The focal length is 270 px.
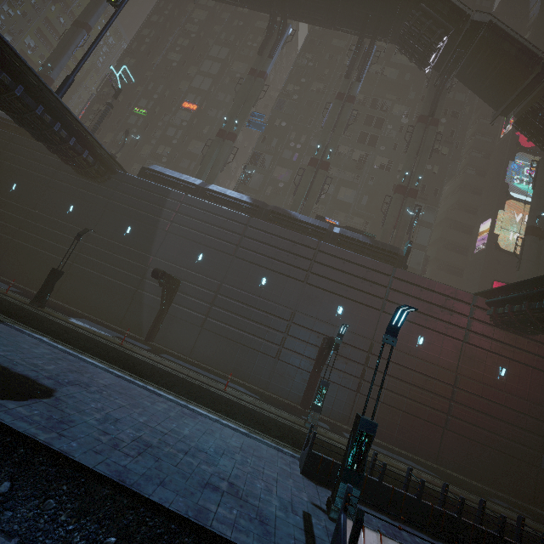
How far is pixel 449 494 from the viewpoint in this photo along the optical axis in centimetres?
1258

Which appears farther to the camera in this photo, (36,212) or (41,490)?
(36,212)

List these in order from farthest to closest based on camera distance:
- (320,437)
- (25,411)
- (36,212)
(36,212)
(320,437)
(25,411)

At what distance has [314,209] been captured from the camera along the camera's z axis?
35594mm

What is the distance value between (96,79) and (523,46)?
8367 cm

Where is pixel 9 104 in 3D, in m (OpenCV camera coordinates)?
(-15.25, -9.71, 15.82)

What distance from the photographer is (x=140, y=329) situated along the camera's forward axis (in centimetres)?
2059

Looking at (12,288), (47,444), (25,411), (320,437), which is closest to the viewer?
(47,444)

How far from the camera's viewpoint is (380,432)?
719 inches

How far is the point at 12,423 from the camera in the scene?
5559 millimetres

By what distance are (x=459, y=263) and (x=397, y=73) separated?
28.9 metres

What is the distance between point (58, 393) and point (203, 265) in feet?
48.2

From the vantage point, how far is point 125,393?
920 cm

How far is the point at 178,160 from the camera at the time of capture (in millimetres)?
37312

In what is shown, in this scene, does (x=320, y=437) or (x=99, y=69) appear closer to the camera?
(x=320, y=437)

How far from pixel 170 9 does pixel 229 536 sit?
6107 centimetres

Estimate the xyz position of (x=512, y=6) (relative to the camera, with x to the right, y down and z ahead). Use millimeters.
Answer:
(39313, -43488, 44531)

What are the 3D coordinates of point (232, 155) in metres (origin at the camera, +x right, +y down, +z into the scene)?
(-6.24, -18.33, 42.97)

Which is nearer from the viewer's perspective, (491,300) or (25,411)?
(25,411)

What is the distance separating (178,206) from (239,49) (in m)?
34.5

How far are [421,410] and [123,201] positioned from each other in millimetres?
27799

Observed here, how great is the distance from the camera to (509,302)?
1786 centimetres

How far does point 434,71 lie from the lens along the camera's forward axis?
30.7 metres
